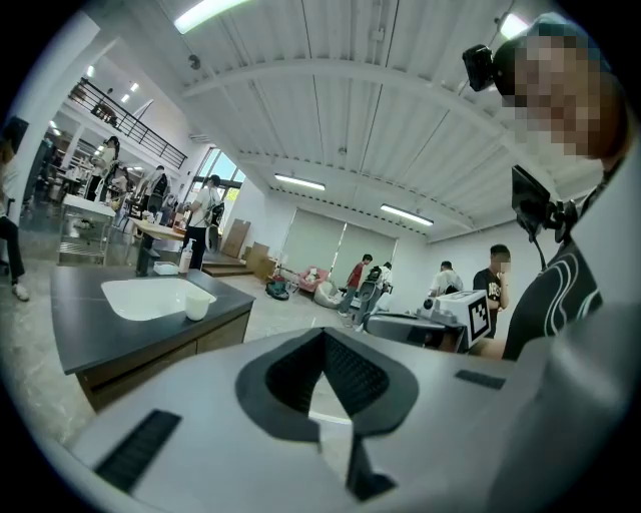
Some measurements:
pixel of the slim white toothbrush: Slim white toothbrush not visible.
pixel of the cup: 196,308
